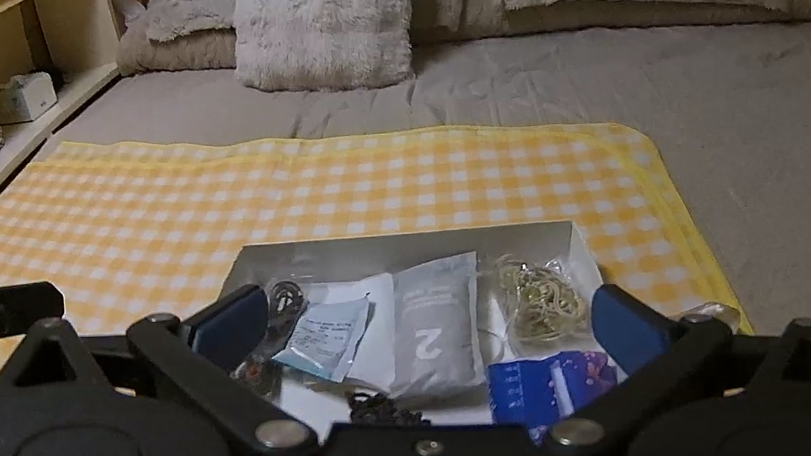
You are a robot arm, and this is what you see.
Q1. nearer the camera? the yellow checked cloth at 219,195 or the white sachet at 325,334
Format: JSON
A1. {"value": "white sachet"}

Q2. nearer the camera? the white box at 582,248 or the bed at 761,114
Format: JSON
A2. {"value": "white box"}

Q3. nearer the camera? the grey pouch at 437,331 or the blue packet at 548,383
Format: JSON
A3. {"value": "blue packet"}

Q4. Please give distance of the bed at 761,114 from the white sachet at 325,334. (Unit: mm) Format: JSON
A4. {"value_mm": 668}

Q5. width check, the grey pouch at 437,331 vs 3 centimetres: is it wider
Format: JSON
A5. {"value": true}

